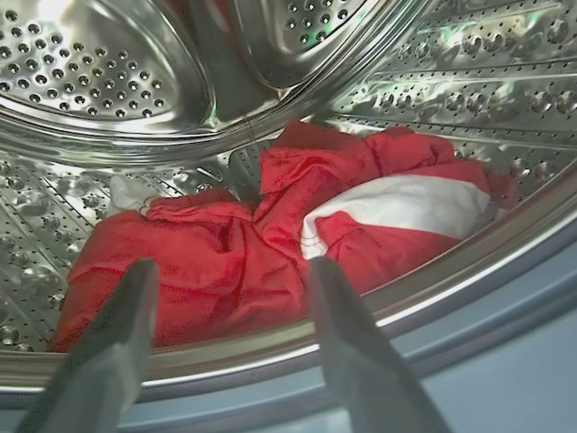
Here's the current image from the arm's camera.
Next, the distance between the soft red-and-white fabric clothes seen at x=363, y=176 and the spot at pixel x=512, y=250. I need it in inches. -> Estimated: 5.8 inches.
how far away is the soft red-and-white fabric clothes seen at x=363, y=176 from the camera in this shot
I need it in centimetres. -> About 35.2 centimetres.
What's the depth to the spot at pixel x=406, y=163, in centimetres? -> That's 34.9 centimetres.
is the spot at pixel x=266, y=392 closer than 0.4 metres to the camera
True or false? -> True
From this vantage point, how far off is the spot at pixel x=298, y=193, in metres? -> The camera is 0.340 metres from the spot at pixel x=298, y=193.
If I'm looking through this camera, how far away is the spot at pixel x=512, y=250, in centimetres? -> Roughly 22.2 centimetres.
